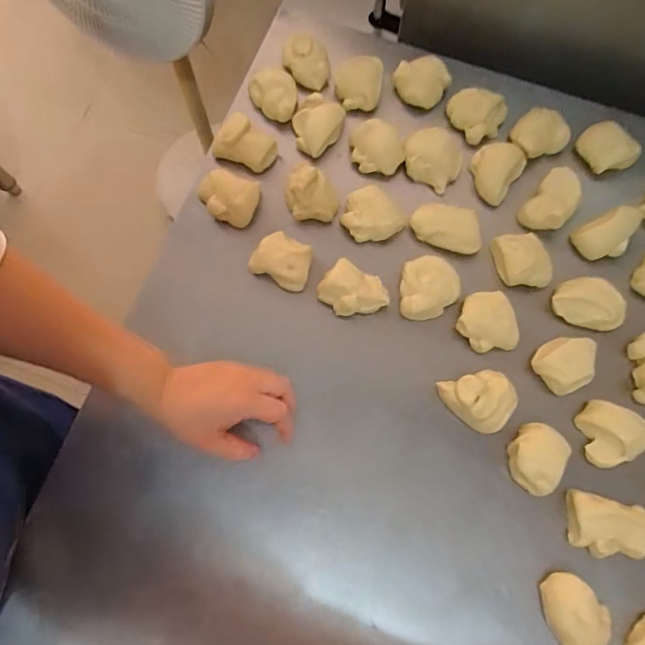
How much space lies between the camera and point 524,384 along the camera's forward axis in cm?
58.5

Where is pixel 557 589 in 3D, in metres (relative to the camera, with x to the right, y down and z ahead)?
(0.222, 0.251, 0.476)

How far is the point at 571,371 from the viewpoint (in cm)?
52.0

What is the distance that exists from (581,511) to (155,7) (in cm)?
86.6

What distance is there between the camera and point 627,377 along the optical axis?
55.4 centimetres

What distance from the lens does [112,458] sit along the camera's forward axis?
54.1cm

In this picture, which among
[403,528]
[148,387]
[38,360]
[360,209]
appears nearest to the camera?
[38,360]

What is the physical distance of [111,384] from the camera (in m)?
0.443

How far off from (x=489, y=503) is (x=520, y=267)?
10.02 inches

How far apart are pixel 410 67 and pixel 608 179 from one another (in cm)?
30.5

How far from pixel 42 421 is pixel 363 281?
390 mm

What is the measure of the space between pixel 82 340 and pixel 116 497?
202 millimetres

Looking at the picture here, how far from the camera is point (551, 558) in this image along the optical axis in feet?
1.652

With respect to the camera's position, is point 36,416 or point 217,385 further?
point 36,416

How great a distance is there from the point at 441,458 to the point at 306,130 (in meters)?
0.414

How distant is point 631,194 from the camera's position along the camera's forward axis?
665mm

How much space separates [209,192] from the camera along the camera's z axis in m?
0.580

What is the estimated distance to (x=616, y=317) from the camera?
54.4 cm

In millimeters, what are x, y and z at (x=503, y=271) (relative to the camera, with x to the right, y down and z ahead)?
(204, -58, 568)

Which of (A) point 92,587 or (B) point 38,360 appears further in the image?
(A) point 92,587

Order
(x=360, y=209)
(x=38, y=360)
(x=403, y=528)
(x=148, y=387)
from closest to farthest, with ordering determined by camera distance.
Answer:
(x=38, y=360), (x=148, y=387), (x=403, y=528), (x=360, y=209)

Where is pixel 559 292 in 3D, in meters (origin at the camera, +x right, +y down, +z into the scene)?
(0.263, -0.034, 0.559)
